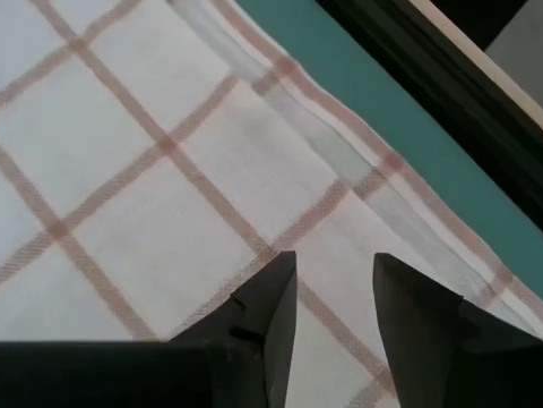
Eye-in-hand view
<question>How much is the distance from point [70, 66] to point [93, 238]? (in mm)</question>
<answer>84 millimeters</answer>
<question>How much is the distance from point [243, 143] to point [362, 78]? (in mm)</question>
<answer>64 millimeters</answer>
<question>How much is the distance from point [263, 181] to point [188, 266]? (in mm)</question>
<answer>47 millimeters</answer>
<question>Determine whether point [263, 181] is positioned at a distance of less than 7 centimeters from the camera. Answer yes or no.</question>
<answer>no</answer>
